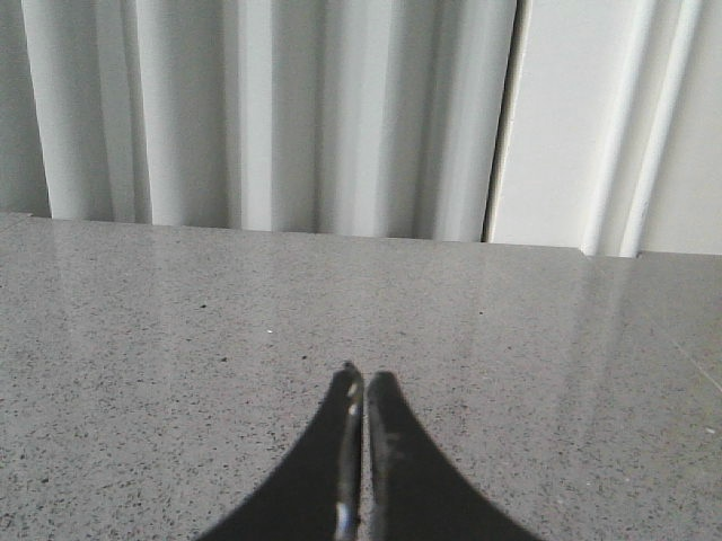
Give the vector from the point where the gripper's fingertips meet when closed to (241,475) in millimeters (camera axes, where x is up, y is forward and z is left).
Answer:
(-90, 194, 70)

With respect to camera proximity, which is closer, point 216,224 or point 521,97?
point 521,97

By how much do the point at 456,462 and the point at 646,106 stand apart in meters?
0.484

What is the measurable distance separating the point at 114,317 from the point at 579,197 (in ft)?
1.730

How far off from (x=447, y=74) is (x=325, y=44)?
0.472ft

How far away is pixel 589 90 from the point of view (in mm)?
625

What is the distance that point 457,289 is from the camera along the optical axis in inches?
22.19

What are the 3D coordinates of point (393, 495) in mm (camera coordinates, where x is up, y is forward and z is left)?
(-30, 71, -4)

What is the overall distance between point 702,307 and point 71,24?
0.747 meters

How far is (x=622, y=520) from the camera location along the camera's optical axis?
29.9 centimetres

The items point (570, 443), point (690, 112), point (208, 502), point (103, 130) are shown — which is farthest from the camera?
point (103, 130)

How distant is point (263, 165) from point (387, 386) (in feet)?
1.958

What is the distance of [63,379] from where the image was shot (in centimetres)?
38.3

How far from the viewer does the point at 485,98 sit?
0.628m

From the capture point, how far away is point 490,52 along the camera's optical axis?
1.997 ft

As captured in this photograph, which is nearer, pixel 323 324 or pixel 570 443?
pixel 570 443

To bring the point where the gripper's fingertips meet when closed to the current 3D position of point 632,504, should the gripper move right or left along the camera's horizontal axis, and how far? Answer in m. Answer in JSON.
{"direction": "right", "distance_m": 0.148}

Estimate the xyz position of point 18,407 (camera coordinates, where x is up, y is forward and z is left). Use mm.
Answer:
(-94, 352, 219)

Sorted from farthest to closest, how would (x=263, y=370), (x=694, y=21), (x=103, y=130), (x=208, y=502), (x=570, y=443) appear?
(x=103, y=130) > (x=694, y=21) > (x=263, y=370) > (x=570, y=443) > (x=208, y=502)

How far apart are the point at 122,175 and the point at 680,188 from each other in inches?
27.08

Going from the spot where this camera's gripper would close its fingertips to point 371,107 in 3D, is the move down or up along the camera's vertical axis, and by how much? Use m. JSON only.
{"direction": "up", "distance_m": 0.207}

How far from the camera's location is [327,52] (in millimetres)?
637

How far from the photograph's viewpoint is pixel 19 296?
1.600 ft

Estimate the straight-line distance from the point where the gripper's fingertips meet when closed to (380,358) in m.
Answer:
0.319

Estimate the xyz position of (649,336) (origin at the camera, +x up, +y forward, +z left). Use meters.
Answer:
(-0.070, 0.496, -0.253)

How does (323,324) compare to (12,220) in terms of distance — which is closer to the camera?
(323,324)

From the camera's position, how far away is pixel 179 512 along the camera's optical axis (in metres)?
0.285
